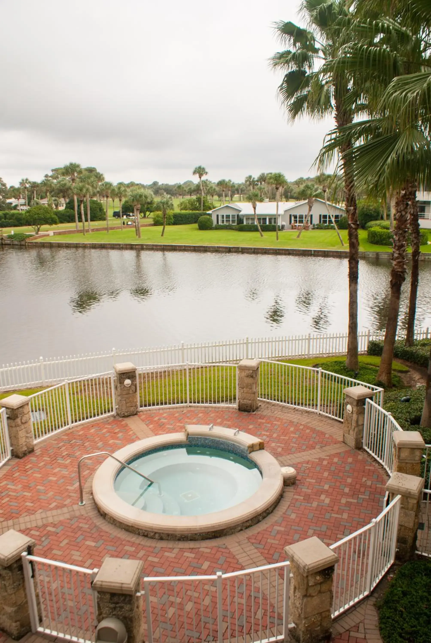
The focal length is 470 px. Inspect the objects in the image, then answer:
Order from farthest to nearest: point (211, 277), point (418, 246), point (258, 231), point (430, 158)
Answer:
1. point (258, 231)
2. point (211, 277)
3. point (418, 246)
4. point (430, 158)

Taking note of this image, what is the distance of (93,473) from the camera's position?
9805 mm

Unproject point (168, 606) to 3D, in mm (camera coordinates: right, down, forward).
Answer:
(-623, 3802, 6242)

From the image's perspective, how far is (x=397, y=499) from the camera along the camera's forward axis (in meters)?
6.89

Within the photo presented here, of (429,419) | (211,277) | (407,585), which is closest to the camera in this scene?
(407,585)

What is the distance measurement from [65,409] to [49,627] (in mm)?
7547

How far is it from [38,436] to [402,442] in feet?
27.1

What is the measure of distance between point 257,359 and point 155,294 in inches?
956

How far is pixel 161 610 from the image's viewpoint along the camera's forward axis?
6.18m

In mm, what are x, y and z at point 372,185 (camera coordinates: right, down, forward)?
(2977, -2579, 8859)

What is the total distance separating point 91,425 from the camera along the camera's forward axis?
39.4 feet

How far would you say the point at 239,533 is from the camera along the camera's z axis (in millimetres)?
7934

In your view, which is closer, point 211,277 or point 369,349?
point 369,349

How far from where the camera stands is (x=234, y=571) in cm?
701

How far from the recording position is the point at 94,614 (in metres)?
5.50

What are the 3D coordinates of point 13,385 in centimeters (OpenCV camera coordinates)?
(-691, 220, 1598)

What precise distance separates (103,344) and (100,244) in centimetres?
4963

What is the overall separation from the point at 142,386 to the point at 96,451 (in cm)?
404

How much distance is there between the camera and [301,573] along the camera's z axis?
212 inches

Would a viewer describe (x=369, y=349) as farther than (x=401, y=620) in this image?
Yes

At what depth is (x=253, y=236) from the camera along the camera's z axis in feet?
238

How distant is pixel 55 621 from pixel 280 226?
253 feet

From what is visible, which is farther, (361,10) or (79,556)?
(361,10)
